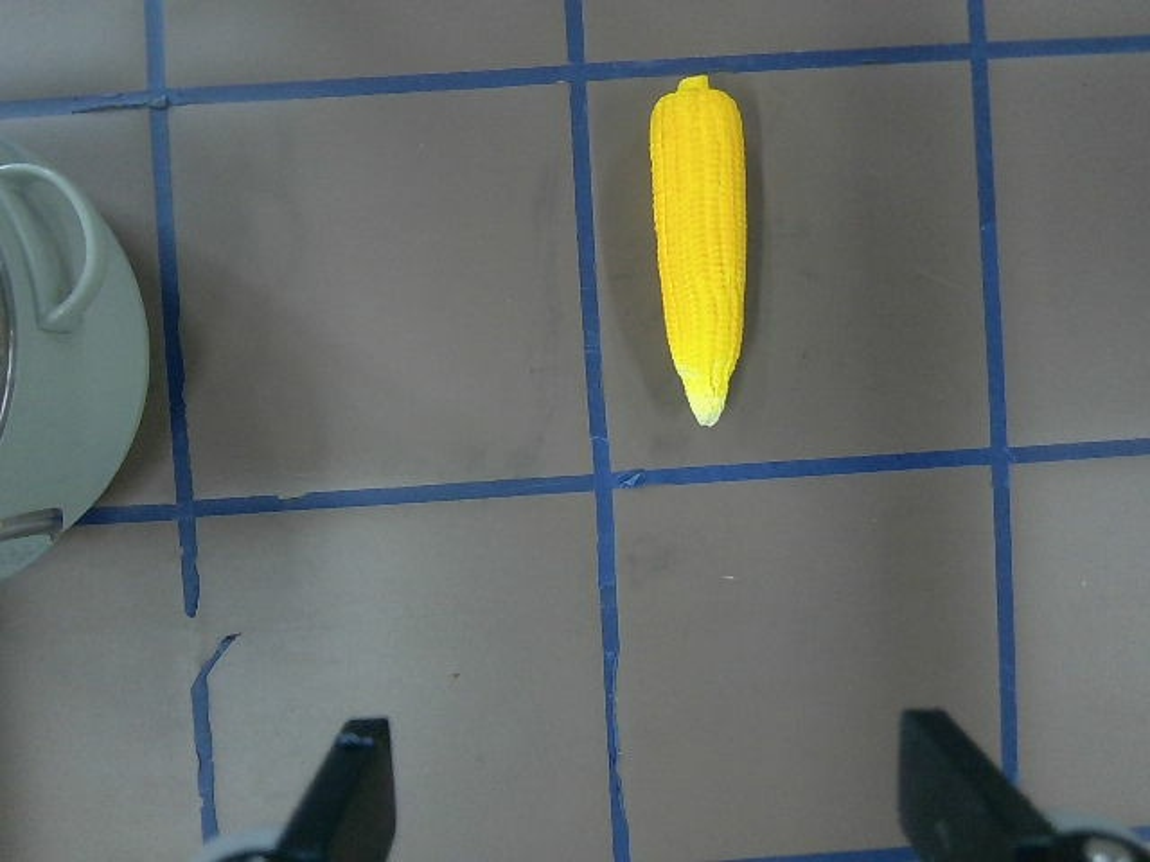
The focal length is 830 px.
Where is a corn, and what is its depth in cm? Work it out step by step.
Position in the image: (696, 124)
Opposite edges: (696, 78), (704, 424)
Apparent size = √((704 − 696)² + (424 − 78)²) = 346 px
Real size ≈ 18.8 cm
Depth = focal length × real size / apparent size = 830 × 18.8 / 346 = 45.1 cm
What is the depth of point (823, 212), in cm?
48.7
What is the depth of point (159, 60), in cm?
47.7
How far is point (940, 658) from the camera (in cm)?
49.7
